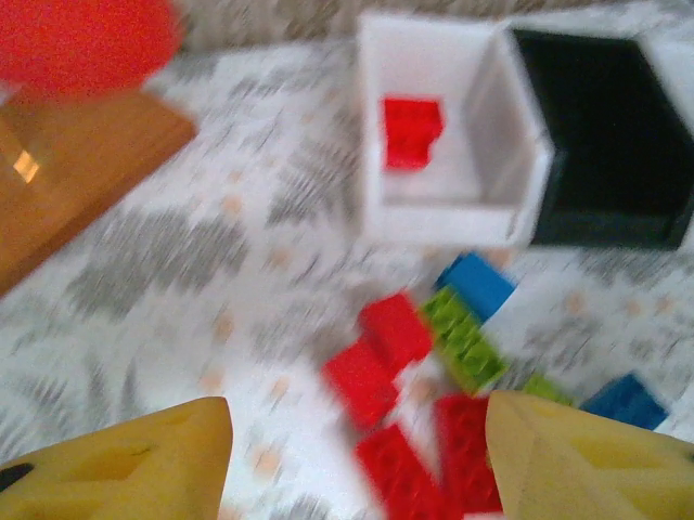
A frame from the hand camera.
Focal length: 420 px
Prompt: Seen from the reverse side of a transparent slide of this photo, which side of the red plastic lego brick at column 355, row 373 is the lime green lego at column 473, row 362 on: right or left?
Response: left

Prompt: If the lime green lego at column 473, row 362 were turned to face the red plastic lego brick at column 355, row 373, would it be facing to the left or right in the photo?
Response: left

